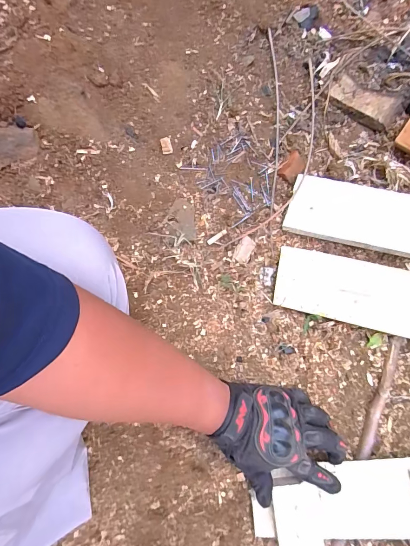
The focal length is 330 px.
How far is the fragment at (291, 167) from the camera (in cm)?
52.6
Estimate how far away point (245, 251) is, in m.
0.486
